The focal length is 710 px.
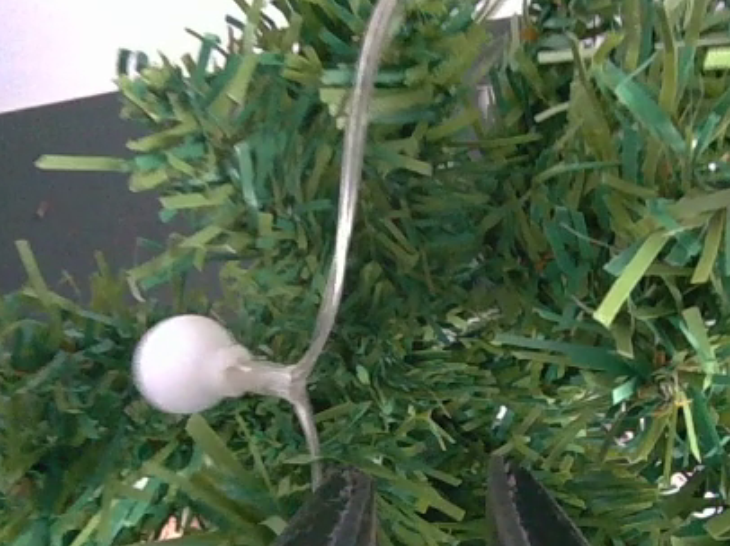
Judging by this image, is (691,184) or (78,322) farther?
(78,322)

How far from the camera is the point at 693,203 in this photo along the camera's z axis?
0.068 metres

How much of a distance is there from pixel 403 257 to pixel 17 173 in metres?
0.360

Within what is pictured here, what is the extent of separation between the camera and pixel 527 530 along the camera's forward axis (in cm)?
7.4

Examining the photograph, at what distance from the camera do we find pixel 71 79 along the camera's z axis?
1.489 ft

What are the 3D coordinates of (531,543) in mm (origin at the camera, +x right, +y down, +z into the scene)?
(17, 28, 72)

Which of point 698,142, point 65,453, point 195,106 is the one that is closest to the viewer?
point 698,142

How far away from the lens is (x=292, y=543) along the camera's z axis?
0.071m

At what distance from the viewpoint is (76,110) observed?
1.533 feet

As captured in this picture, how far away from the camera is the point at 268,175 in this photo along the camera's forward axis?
0.108 meters

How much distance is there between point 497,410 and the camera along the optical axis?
160mm

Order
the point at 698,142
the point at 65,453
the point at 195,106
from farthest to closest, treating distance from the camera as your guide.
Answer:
the point at 65,453
the point at 195,106
the point at 698,142

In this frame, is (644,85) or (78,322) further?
(78,322)

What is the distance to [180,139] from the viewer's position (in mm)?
100

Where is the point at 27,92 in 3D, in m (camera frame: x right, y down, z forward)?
(-0.201, -0.109, 0.439)

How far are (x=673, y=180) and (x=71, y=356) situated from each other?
103 mm

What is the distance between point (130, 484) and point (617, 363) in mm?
99

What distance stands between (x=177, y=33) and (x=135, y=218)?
5.13 inches

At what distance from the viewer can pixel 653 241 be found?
7.0 cm

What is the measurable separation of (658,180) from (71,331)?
0.338ft

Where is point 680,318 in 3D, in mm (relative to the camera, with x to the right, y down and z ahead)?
(36, 5, 78)
